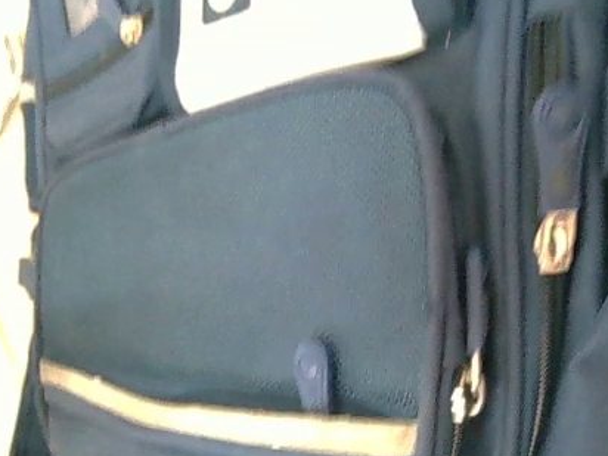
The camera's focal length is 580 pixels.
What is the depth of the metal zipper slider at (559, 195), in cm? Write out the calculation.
Actual size ≈ 4.6 cm
Endpoints: (558, 84), (561, 273)
Size in the image = √((561 − 558)² + (273 − 84)²) = 189 px
Depth = focal length × actual size / size in the image = 580 × 4.6 / 189 = 14.1 cm
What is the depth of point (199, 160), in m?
0.21
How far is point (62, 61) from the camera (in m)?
0.30
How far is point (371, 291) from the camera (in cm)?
15.9
